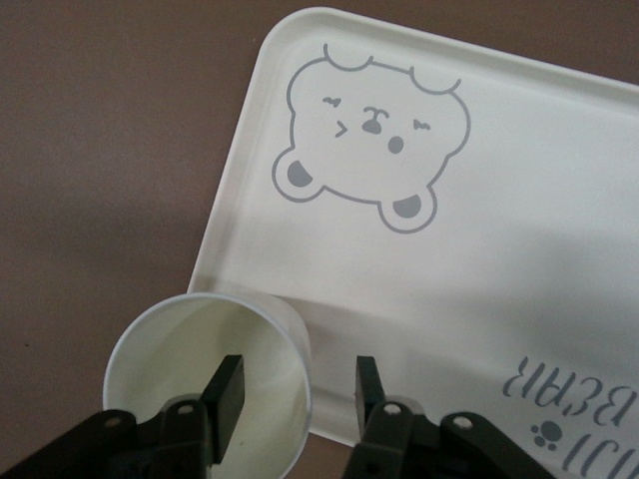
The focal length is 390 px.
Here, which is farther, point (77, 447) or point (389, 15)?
point (389, 15)

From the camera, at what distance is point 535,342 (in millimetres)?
206

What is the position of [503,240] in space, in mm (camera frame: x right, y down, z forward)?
(98, -2, 208)

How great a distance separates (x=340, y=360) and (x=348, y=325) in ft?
0.066

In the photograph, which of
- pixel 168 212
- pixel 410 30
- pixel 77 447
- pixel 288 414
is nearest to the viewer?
pixel 77 447

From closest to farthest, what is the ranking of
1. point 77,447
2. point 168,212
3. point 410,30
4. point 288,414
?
point 77,447
point 288,414
point 410,30
point 168,212

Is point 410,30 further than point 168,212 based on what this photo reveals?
No

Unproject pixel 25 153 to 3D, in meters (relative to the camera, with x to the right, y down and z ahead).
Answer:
(-0.183, -0.056, 0.236)

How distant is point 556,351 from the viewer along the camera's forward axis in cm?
20.5

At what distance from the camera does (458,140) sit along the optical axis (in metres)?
0.211

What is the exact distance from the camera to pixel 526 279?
8.15 inches

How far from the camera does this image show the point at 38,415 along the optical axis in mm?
233

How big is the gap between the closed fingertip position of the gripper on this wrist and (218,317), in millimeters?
63

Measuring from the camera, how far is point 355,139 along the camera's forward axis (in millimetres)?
215

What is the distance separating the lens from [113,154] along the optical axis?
231mm

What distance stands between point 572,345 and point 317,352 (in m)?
0.137

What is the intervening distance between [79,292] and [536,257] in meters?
0.264

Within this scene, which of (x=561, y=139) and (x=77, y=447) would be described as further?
(x=561, y=139)

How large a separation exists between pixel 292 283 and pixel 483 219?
11.1 centimetres

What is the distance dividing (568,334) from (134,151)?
0.266m

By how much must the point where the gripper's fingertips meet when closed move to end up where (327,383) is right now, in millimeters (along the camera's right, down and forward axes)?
(13, 16, 52)

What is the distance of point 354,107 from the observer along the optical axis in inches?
8.48

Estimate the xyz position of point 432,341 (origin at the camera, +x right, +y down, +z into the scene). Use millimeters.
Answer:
(60, 54, 211)

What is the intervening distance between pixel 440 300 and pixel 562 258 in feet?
0.224

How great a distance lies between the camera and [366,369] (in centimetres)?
14.6

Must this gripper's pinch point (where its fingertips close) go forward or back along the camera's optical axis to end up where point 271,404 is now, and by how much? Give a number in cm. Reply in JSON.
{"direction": "forward", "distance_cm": 3.1}

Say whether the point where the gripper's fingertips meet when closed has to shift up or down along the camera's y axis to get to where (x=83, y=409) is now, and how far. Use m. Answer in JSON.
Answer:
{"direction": "down", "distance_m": 0.037}
